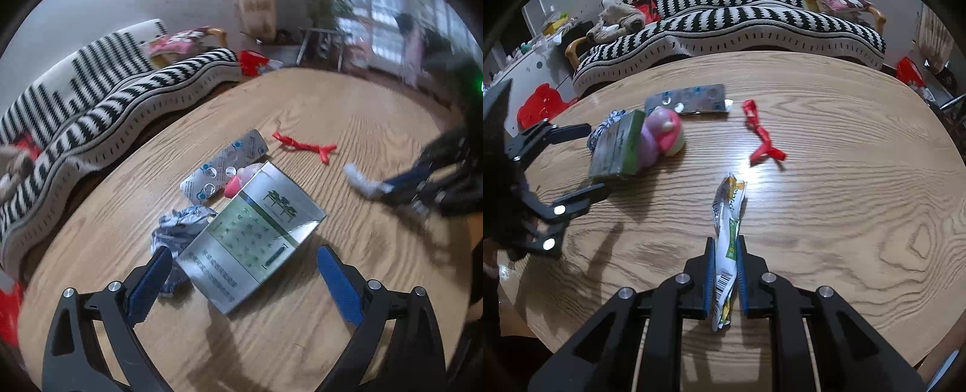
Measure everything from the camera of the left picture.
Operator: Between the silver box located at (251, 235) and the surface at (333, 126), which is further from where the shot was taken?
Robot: the surface at (333, 126)
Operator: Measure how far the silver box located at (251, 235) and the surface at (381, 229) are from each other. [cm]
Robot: 12.7 centimeters
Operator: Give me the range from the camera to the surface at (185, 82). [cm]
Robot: 69.7 centimeters
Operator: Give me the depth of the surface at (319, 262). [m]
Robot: 0.106 meters
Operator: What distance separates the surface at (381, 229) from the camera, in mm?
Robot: 138 millimeters
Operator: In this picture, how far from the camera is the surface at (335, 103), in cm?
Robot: 30.5 centimeters
